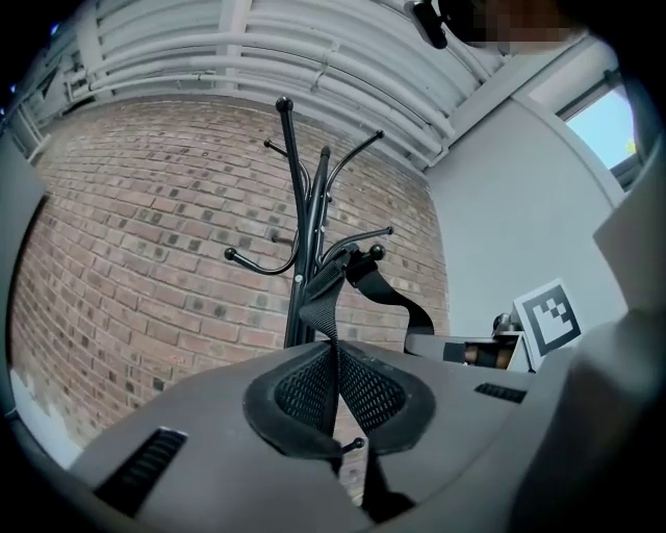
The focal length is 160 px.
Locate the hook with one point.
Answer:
(379, 252)

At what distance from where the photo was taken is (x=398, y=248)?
775 millimetres

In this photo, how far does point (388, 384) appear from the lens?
62 mm

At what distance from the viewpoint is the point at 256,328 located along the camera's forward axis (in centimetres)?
43.3

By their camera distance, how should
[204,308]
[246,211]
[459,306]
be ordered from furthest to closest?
[459,306]
[246,211]
[204,308]

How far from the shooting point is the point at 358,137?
0.997 meters

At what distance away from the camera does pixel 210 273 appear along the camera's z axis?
16.52 inches

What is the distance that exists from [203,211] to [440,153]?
1546 millimetres

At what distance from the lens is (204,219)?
0.449m

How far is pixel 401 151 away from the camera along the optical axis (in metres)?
1.131

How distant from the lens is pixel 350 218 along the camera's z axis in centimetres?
70.1

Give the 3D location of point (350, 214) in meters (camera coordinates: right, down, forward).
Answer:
(0.081, -0.232, 0.708)

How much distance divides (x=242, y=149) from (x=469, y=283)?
4.672ft

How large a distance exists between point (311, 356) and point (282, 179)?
71.3cm

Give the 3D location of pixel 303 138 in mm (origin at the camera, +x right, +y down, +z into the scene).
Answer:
(-168, -724, 754)

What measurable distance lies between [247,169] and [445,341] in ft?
2.667

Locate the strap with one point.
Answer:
(331, 311)

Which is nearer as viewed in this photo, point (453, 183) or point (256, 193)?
point (256, 193)

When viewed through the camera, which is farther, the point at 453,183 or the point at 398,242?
the point at 453,183
